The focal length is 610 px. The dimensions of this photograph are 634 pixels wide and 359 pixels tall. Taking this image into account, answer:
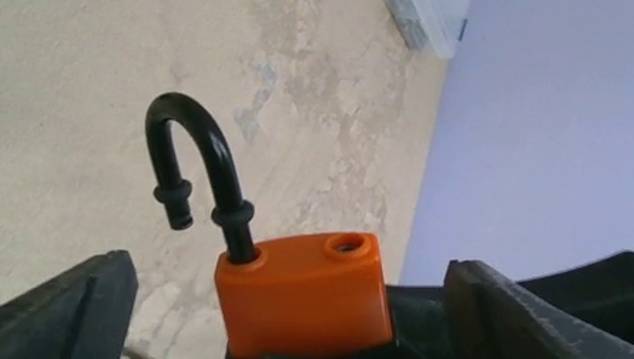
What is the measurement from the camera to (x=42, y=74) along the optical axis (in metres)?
0.28

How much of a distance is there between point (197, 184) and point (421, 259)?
1.416ft

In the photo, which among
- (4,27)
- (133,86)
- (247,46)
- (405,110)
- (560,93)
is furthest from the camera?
(560,93)

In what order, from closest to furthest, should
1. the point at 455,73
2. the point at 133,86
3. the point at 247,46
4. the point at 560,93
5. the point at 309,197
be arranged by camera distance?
the point at 133,86, the point at 247,46, the point at 309,197, the point at 560,93, the point at 455,73

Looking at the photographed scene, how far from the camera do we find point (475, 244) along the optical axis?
72.9cm

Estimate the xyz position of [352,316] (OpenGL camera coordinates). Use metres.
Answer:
(0.009, -0.034, -0.150)

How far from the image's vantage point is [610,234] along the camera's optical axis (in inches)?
25.98

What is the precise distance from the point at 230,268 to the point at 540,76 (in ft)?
2.19

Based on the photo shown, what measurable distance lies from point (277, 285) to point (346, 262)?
18 mm

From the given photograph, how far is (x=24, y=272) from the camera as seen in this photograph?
0.29 meters

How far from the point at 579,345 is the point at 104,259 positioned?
0.10 metres

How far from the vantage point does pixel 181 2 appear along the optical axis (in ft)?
1.15

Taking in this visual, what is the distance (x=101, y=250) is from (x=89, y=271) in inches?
8.66

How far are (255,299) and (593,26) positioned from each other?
69.5cm

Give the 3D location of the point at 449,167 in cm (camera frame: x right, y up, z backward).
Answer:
(16.5, 1.5, -76.3)

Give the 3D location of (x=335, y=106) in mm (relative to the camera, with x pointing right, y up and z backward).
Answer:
(16, 63, -522)

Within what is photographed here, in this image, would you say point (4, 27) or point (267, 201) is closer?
point (4, 27)

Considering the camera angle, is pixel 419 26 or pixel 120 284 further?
pixel 419 26

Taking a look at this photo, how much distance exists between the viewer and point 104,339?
0.429 ft

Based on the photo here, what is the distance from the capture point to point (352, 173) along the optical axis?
0.57 meters

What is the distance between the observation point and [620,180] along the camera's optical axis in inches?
26.22

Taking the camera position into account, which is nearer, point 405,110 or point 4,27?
point 4,27

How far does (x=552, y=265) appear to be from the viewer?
2.237ft
